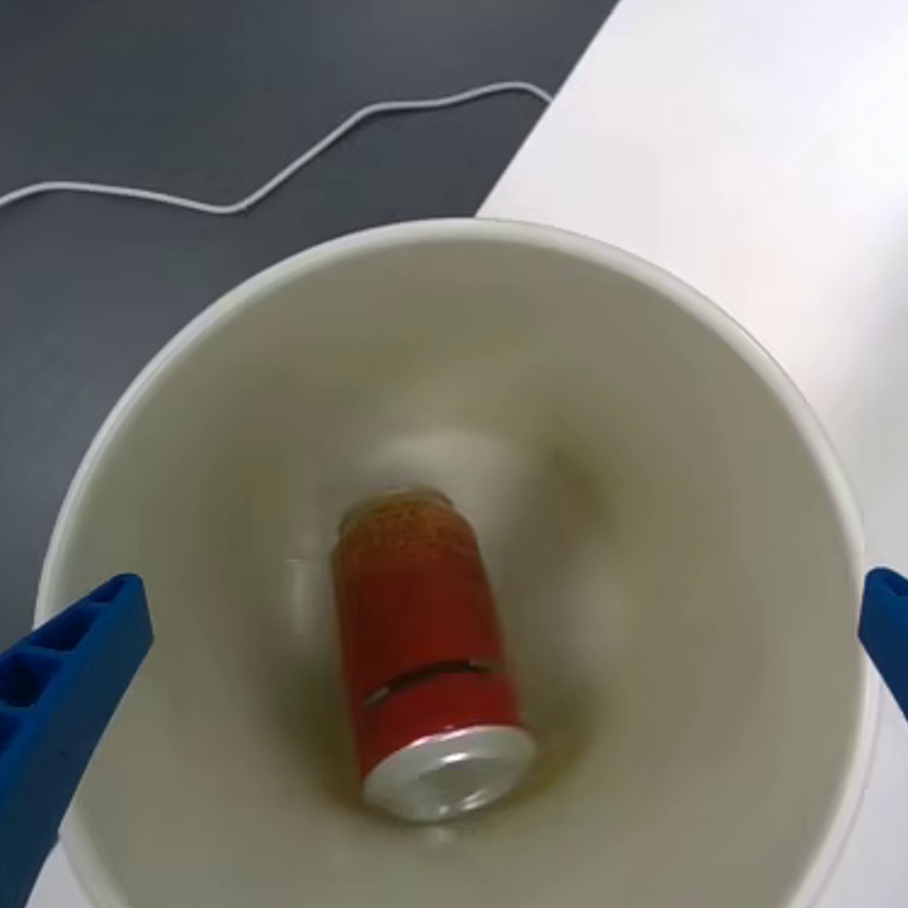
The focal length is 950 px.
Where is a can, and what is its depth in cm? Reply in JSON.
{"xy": [432, 703], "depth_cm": 29.4}
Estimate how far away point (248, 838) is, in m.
0.272
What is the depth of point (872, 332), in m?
0.522
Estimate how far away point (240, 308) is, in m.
0.244
